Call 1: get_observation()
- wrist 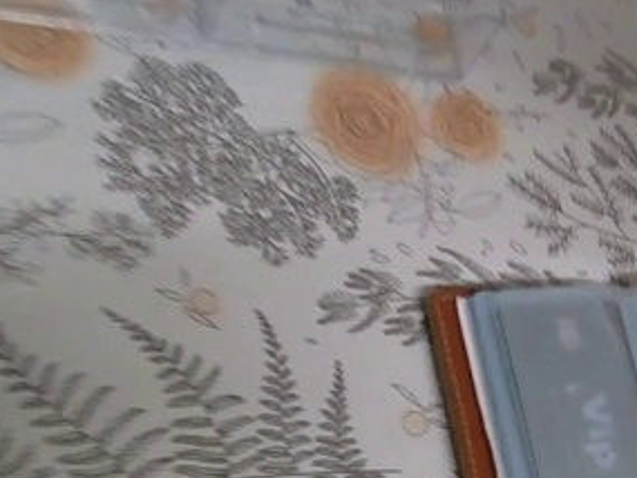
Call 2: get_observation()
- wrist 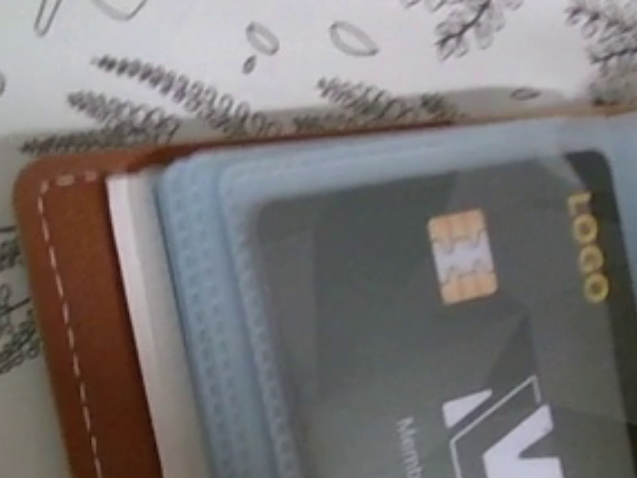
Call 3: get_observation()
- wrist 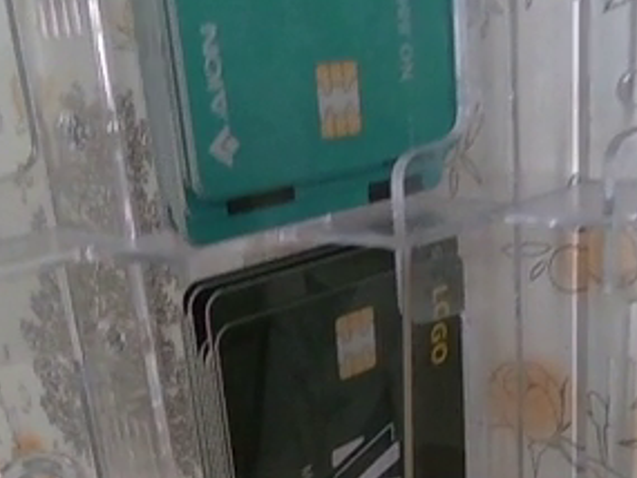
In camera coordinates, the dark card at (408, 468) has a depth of 15.2 centimetres.
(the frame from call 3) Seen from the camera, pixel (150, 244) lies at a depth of 25.4 centimetres.
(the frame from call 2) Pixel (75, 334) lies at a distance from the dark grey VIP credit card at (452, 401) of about 4.6 centimetres.
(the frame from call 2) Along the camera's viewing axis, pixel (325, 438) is 10.1 centimetres out.
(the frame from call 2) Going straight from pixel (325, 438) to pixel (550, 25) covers 7.7 centimetres.
